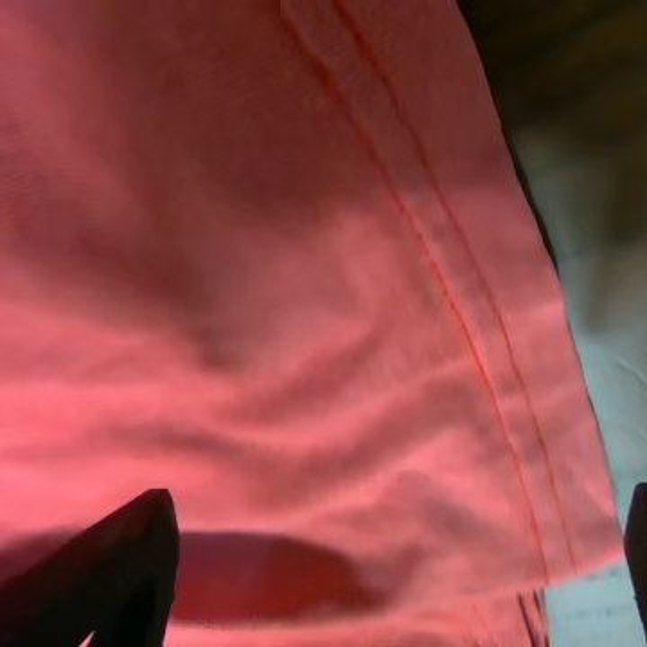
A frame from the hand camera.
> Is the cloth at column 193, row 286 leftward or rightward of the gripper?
From what I can see, left.
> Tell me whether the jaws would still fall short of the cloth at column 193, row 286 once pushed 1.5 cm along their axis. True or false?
True
